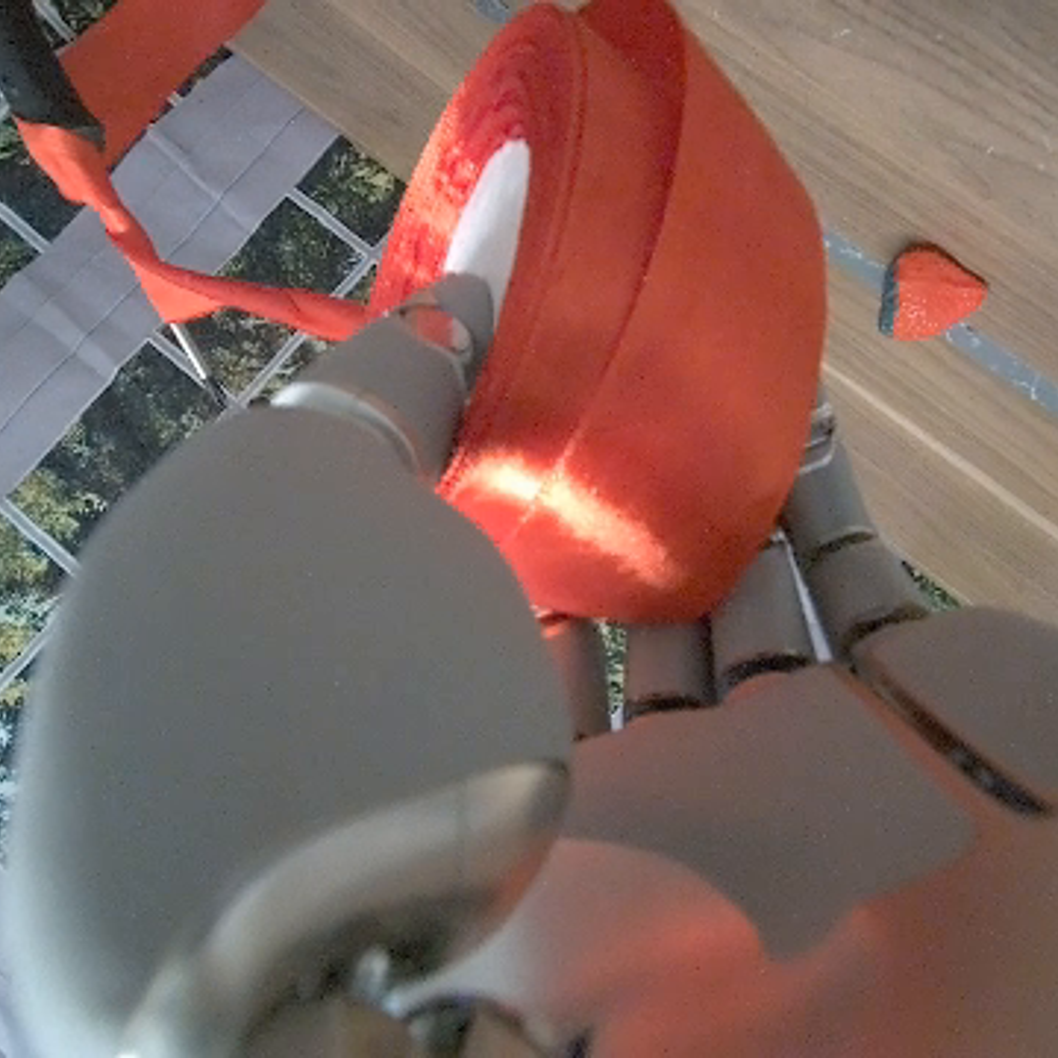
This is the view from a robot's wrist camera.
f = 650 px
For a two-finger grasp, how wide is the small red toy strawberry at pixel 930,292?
Best guess: 1.7 in.

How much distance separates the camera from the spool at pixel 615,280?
That's 3.8 in.

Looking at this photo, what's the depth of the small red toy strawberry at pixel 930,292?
I'd estimate 13.5 in.

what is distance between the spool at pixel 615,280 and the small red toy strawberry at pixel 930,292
Just about 12.7 in.

